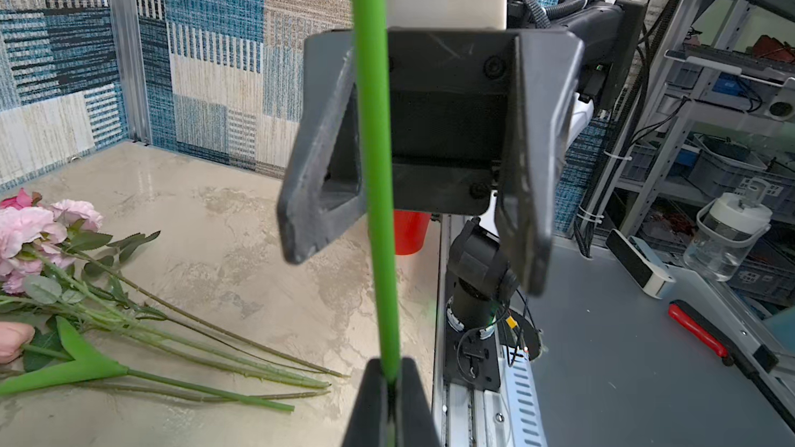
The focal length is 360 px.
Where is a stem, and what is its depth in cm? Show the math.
Position in the image: (150, 376)
Edges: (127, 372), (292, 409)
Size in pixels = √((292 − 127)² + (409 − 372)²) = 169 px
Physical size ≈ 17.7 cm
Distance from the camera = focal length × physical size ÷ size in pixels = 360 × 17.7 ÷ 169 = 37.7 cm
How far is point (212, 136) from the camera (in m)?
0.84
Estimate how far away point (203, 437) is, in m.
0.35
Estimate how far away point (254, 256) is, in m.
0.57
